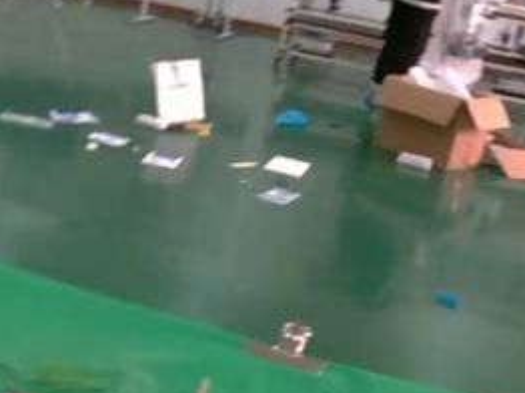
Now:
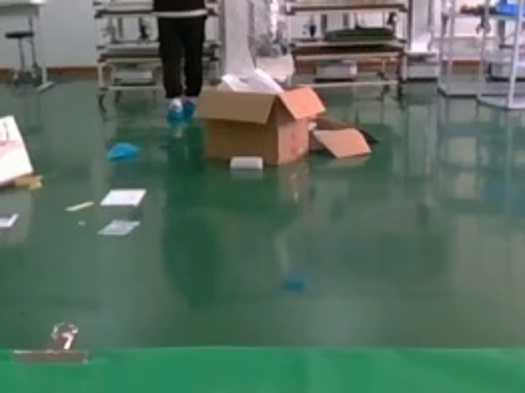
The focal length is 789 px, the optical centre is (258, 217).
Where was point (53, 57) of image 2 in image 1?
[239, 8]
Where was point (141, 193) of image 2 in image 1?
[305, 166]
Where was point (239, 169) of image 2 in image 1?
[405, 165]
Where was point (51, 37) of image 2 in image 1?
out of view
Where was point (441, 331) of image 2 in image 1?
out of view
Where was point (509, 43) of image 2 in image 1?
out of view
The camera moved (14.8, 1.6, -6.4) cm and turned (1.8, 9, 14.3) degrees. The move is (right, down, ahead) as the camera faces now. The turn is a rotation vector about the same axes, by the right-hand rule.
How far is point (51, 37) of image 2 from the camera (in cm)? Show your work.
Match in image 1: out of view, so can't triangulate
Depth ≈ 717.3 cm
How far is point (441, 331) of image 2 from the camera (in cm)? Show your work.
Match in image 1: out of view, so can't triangulate
Depth ≈ 268.8 cm
